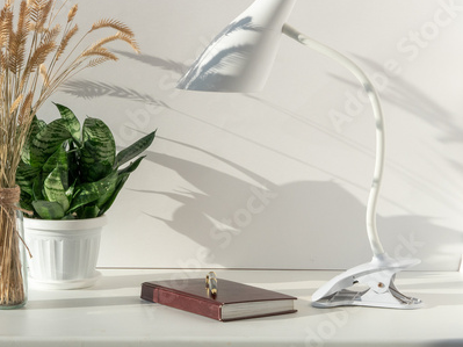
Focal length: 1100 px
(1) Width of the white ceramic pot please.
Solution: 0.3 ft
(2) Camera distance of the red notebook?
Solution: 4.0 ft
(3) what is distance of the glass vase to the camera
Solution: 4.1 ft
